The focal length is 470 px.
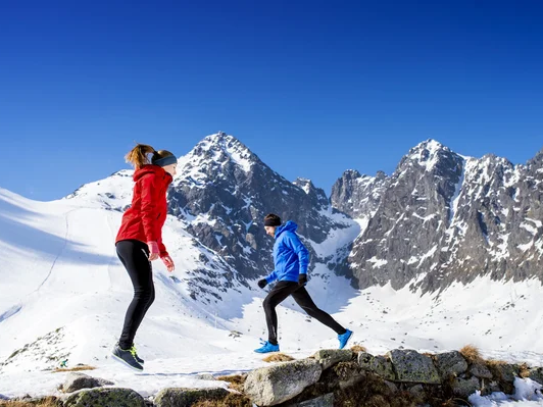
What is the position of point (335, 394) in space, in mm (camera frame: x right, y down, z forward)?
(1077, 3223, 7956)

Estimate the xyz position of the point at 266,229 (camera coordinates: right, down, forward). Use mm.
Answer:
(-106, 602, 11091)

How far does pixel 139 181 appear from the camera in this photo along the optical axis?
27.3 feet

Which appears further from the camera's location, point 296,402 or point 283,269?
point 283,269

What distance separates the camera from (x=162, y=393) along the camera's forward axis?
693 cm

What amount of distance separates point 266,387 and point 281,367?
1.26 feet

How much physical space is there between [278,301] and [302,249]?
1.43 meters

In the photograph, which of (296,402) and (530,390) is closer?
(296,402)

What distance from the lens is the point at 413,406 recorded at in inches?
324

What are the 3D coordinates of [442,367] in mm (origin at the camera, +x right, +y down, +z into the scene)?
(3331, 3205, 9141)

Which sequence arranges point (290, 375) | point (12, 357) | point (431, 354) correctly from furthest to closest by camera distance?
point (12, 357) > point (431, 354) > point (290, 375)

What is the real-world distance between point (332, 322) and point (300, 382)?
2997mm

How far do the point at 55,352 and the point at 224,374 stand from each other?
59096mm

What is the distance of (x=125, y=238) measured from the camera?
816 centimetres

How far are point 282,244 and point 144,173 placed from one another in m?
3.72

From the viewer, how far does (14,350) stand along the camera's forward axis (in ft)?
241

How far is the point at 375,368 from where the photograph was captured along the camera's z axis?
334 inches

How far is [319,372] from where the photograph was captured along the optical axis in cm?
797

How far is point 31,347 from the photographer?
66.4m

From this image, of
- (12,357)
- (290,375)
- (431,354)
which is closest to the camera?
(290,375)

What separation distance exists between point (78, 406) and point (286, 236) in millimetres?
5645

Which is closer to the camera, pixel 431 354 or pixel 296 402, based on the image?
pixel 296 402

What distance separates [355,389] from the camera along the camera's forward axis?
320 inches
